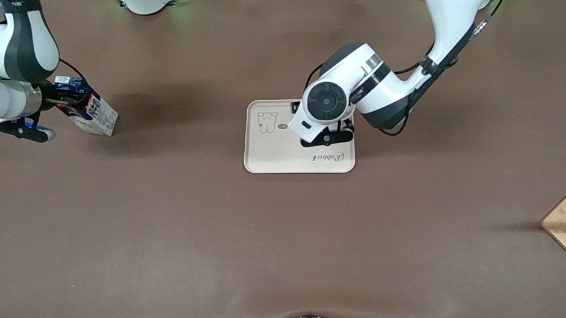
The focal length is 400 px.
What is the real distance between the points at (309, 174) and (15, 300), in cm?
80.1
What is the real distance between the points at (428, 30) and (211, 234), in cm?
88.9
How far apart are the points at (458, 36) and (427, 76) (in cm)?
8.3
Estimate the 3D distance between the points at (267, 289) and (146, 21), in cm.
90.5
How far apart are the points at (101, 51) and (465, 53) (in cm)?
112.3
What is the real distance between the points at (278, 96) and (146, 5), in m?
0.519
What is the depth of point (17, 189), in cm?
109.2
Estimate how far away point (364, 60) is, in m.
0.712
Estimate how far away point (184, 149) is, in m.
1.120
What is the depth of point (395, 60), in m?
1.211
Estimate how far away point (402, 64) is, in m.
1.203
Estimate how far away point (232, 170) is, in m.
1.100
